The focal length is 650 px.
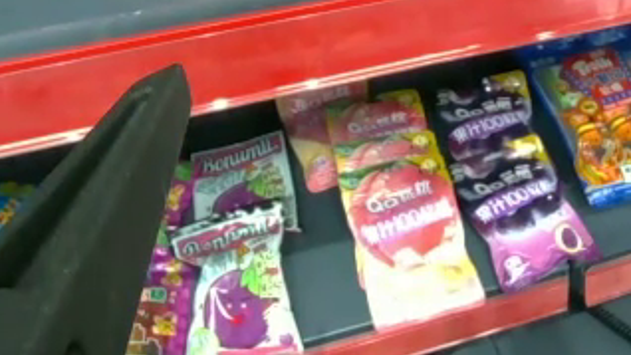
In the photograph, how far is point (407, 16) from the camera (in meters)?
0.298

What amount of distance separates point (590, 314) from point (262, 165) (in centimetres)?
61.9

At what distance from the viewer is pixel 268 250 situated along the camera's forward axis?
2.166 ft

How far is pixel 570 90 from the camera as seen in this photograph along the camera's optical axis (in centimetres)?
73.3

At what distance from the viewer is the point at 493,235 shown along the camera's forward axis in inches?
26.21

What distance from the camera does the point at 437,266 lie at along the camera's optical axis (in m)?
0.655

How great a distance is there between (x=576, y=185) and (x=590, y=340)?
429 mm

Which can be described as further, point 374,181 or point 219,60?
point 374,181

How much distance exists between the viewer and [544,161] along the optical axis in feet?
2.319

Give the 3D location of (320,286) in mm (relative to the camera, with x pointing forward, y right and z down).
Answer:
(671, 7, 109)

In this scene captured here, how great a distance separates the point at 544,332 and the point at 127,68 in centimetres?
90.0

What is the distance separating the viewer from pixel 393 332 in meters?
0.644

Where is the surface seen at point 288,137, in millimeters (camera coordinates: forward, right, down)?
(770, -29, -46)

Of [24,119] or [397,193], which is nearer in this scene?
[24,119]

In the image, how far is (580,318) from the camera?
1024mm

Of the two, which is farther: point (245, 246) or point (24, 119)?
point (245, 246)

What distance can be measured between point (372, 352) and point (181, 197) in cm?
25.9

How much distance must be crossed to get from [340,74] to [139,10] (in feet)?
0.302

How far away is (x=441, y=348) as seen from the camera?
67.4 centimetres

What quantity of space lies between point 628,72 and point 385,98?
0.295 metres

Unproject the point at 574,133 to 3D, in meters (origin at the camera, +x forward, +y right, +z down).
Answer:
(0.701, 0.289, -0.047)
